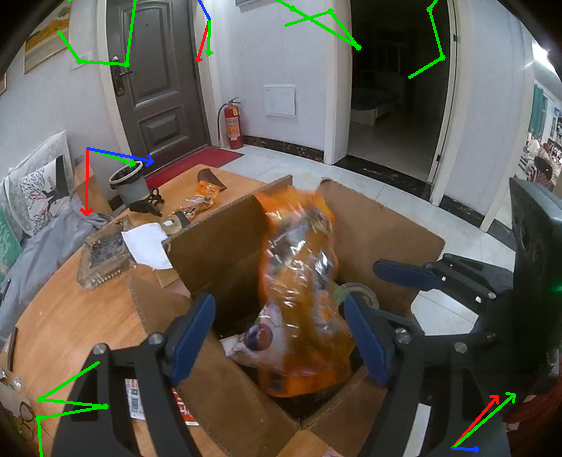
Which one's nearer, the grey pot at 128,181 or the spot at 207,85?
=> The grey pot at 128,181.
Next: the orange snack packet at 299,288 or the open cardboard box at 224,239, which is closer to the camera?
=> The orange snack packet.
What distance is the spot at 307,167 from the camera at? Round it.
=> 159 cm.
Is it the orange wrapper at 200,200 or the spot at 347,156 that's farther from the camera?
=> The spot at 347,156.
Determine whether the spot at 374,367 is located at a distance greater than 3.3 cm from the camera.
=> Yes.
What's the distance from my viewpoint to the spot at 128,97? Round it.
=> 117 cm.
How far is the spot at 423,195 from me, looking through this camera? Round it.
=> 128 cm.
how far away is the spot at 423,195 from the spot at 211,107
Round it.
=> 205 cm.
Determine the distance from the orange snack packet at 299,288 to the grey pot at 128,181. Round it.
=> 142 cm.
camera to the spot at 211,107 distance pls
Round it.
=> 178 cm.
